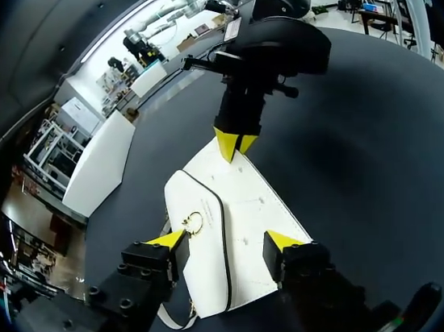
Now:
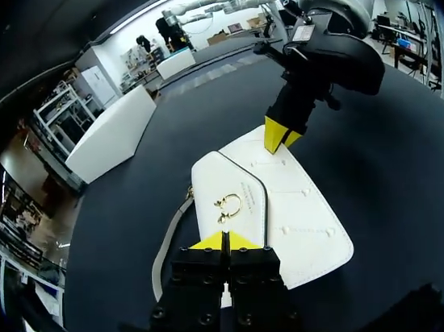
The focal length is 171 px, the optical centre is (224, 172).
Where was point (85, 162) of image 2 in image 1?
[80, 197]
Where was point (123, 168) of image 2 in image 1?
[114, 197]
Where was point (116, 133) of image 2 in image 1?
[101, 164]
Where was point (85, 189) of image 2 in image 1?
[88, 222]
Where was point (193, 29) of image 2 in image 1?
[160, 40]
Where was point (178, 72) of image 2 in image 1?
[152, 87]
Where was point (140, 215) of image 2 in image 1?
[135, 239]
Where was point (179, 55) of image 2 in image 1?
[151, 69]
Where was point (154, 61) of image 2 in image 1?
[130, 79]
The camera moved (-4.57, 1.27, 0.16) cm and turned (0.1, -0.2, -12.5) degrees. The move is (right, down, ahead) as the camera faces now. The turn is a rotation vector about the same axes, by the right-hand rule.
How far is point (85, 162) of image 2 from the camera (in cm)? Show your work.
Same point in image 1: (80, 197)
Lens distortion: too large to triangulate
Depth by eye ≈ 47.3 cm
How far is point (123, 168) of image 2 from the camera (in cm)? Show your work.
Same point in image 1: (114, 197)
Lens distortion: too large to triangulate
Depth by eye ≈ 47.4 cm
